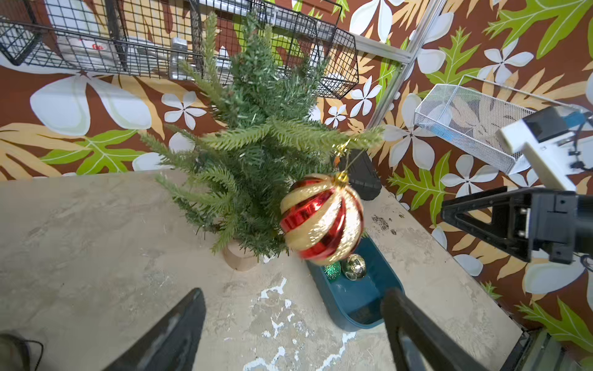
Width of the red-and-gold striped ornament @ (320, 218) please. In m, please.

About 0.068 meters.

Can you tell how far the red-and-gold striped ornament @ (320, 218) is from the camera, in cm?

About 15.6 centimeters.

